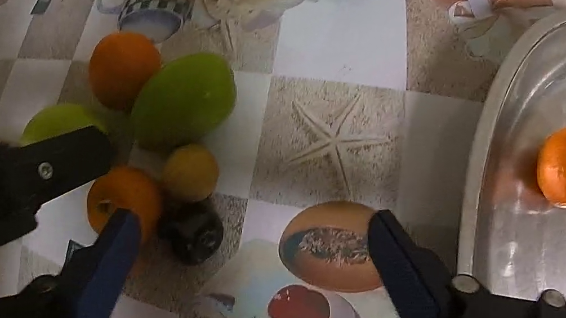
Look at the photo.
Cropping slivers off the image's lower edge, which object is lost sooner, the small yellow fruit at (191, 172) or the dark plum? the dark plum
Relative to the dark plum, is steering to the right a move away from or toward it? away from
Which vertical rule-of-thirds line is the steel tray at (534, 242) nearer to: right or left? right
